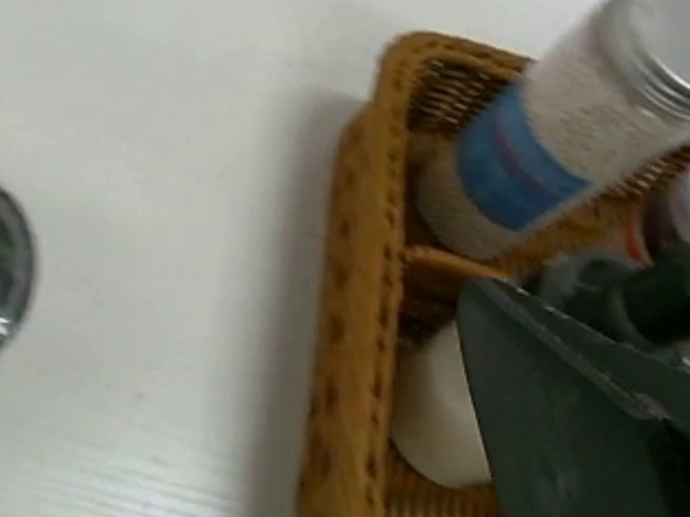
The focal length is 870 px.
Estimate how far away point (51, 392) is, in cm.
32.5
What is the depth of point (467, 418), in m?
0.310
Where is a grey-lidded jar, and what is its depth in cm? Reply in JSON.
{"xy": [662, 58], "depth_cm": 28.8}
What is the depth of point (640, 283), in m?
0.263
